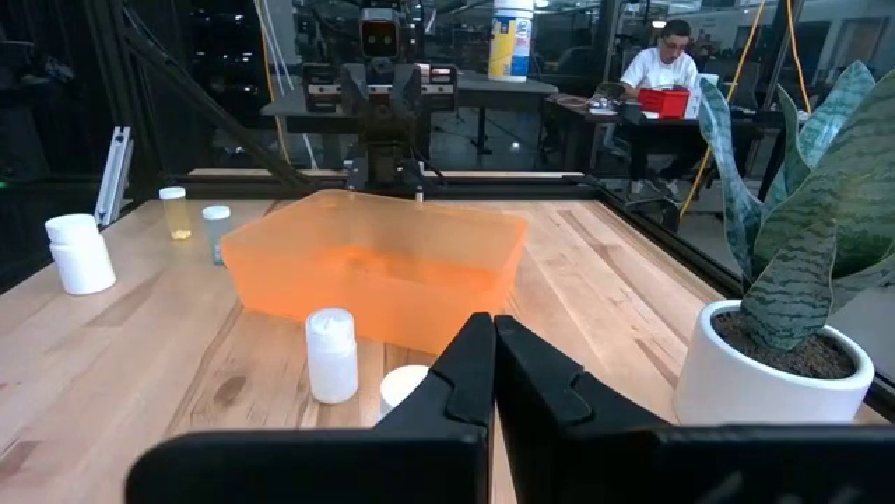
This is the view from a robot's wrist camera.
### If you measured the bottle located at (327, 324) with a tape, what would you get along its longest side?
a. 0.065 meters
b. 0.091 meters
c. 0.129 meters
a

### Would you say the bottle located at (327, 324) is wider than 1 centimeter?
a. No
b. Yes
b

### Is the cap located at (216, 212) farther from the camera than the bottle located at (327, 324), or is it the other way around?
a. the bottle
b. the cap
b

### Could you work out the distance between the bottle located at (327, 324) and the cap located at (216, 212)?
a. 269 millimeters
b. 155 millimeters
a

